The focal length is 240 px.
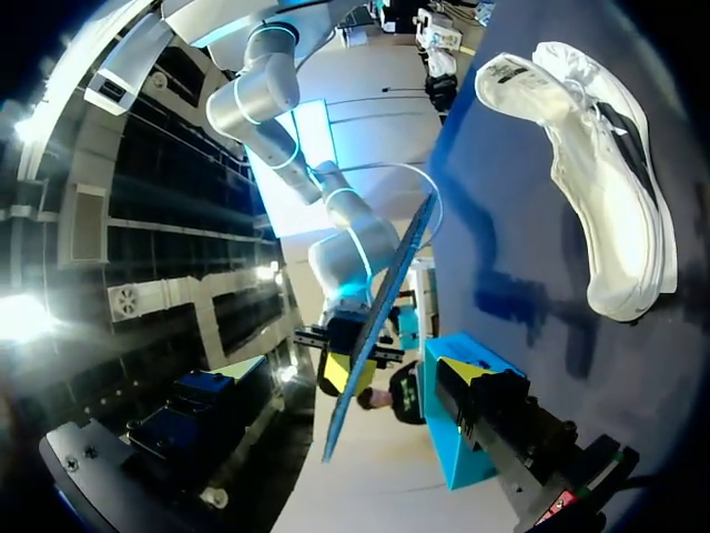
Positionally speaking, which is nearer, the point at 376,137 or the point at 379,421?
the point at 376,137

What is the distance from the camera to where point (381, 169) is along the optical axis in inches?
80.97

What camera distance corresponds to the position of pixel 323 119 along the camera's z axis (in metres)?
1.358

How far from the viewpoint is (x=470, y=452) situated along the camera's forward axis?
32.5cm

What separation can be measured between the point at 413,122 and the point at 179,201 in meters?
4.114

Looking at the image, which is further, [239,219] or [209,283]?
[239,219]

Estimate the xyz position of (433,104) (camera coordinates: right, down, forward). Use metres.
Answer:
(0.820, -1.709, 1.851)

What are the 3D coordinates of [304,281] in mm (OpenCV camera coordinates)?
(-507, 97, 2421)

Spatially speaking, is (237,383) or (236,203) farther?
(236,203)

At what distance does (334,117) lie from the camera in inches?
79.86

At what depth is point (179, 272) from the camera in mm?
3305

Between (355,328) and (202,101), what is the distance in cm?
645.3

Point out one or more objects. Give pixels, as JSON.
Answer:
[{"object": "insole", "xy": [383, 315]}, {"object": "sneaker", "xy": [600, 190]}]

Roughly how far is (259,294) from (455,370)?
18.837ft

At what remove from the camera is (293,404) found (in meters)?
5.599

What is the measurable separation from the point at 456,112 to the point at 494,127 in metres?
0.186

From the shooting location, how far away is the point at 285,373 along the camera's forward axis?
570.1cm

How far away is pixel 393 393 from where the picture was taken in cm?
167.4
